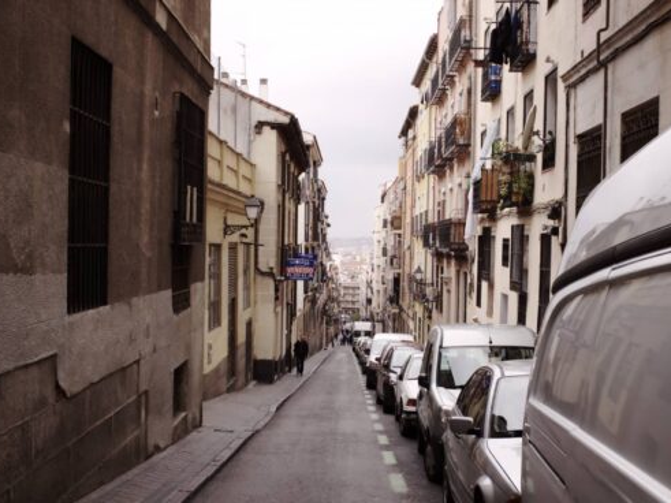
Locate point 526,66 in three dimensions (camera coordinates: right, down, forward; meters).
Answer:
(4.58, -4.43, 18.24)

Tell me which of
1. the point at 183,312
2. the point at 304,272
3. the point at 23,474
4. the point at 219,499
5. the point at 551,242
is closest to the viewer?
the point at 23,474

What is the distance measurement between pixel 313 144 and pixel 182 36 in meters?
37.4

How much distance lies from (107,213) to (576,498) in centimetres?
681

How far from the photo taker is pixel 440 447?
31.3 feet

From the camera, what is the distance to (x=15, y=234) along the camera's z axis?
20.5 feet

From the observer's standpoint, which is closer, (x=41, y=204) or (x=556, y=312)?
(x=556, y=312)

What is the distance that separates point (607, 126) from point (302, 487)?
7.22 m

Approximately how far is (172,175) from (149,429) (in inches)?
147

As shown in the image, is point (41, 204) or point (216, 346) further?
point (216, 346)

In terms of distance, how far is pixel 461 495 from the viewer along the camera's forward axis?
6868 millimetres

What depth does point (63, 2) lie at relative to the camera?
7.20 metres

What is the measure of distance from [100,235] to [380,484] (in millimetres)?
4571

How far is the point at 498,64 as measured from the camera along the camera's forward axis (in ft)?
67.3

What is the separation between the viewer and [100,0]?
8.25 m

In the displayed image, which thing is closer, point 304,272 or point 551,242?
point 551,242

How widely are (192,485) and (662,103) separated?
7.57 meters

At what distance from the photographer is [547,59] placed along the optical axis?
16446mm

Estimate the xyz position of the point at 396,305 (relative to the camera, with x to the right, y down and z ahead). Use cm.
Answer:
(492, 431, 6123)

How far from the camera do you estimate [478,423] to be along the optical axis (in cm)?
691

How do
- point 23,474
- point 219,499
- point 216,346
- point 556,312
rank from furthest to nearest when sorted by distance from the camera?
point 216,346 > point 219,499 > point 23,474 > point 556,312

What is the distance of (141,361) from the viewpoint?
10.1 meters

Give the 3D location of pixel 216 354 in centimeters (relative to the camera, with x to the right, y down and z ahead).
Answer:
(-298, 259, 1944)
